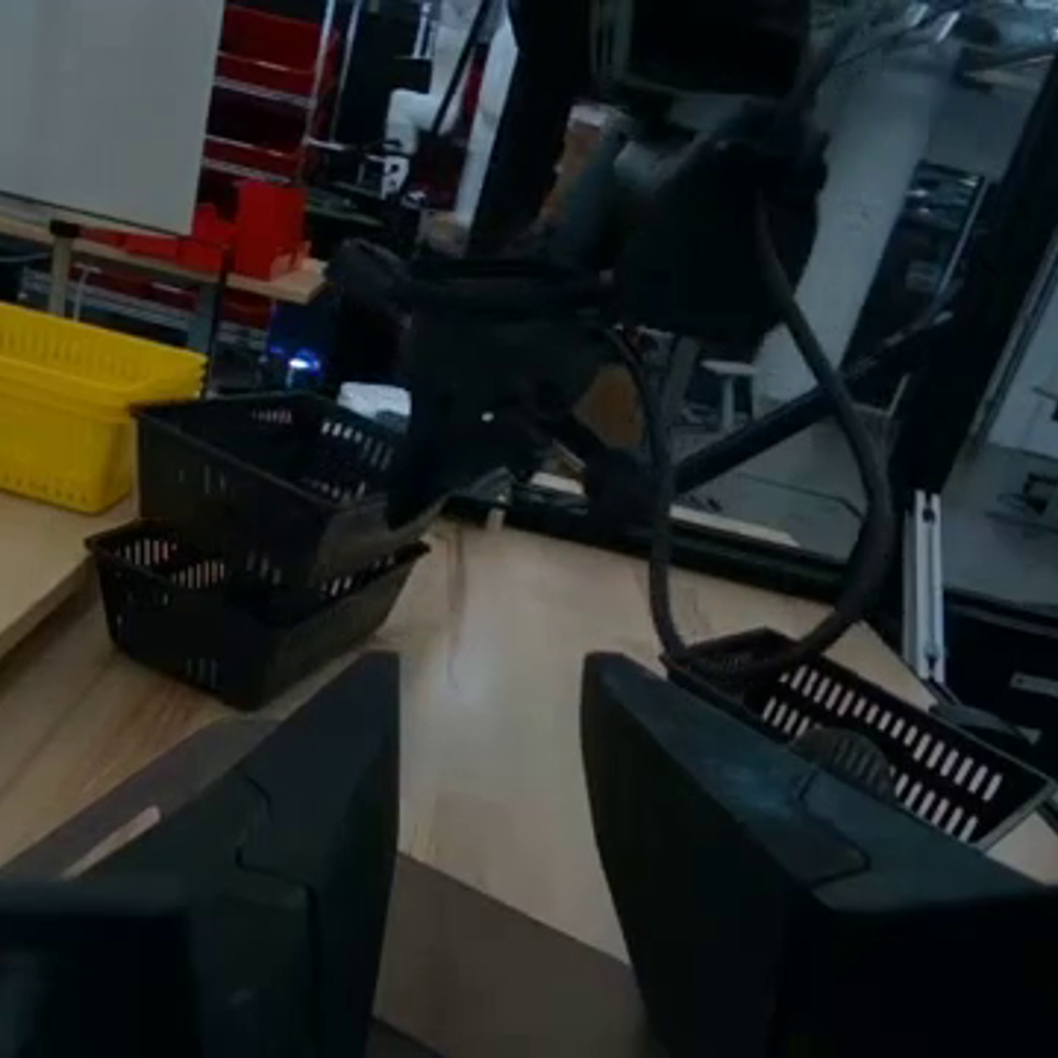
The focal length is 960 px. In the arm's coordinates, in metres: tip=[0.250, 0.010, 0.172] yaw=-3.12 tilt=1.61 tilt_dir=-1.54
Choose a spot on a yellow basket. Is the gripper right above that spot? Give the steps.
Yellow basket: at (4, 386)
Spot straight below the gripper: below the image
Gap right in the image ≈ -0.202 m
Gap up in the image ≈ 0.363 m
Image right, in the arm's axes = (cos(yaw), sin(yaw)) = (cos(-3.12), sin(-3.12)) = (-1.000, -0.022)
Image up, in the arm's axes = (-sin(yaw), cos(yaw)) = (0.022, -1.000)
Move = gap right * image right + gap up * image up = -0.202 * (-1.000, -0.022) + 0.363 * (0.022, -1.000) = (0.210, -0.359) m
Target = tip + move = (0.250, 0.010) + (0.210, -0.359) = (0.460, -0.349) m
Length of the move = sqrt(0.210^2 + (-0.359)^2) = 0.416 m
Lined up (within 0.02 m)? 0.416 >= 0.02, so no
